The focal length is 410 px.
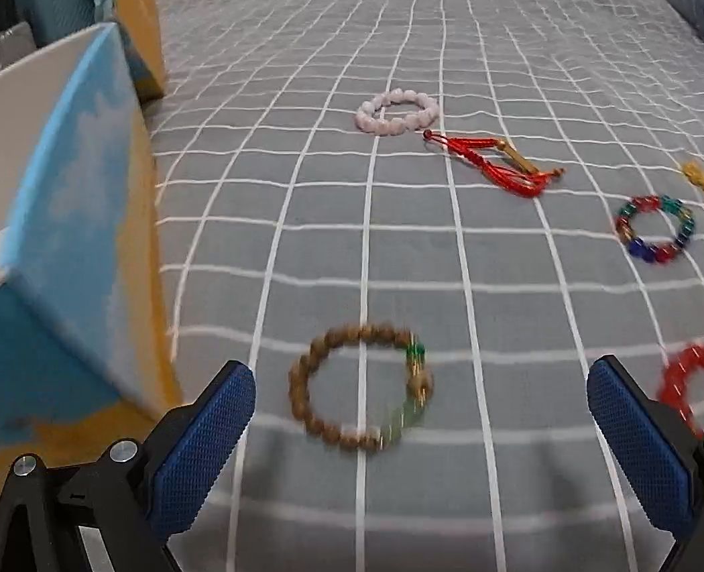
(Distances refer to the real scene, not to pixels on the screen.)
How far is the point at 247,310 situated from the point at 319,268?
4.2 centimetres

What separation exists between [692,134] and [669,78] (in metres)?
0.205

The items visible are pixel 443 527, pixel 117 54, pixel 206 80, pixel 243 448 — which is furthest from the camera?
pixel 206 80

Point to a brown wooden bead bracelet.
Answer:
(362, 389)

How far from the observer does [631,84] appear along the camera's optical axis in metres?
0.372

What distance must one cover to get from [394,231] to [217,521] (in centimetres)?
16.7

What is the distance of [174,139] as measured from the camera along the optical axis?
309 millimetres

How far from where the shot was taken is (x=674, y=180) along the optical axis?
236mm

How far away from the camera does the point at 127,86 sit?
22.0cm

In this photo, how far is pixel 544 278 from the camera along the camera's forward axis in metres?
0.191

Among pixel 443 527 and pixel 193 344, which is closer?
pixel 443 527

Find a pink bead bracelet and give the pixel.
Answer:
[397,113]

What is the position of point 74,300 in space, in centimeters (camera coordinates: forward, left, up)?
(10.5, 8.5, -0.6)

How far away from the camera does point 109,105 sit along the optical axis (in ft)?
0.592

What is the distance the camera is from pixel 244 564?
12.6 centimetres

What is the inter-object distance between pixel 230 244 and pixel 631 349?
0.711 feet

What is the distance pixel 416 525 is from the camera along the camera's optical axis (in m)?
0.130

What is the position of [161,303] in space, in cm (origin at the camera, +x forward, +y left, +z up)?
(20.3, 10.2, -1.1)

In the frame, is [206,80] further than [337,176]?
Yes
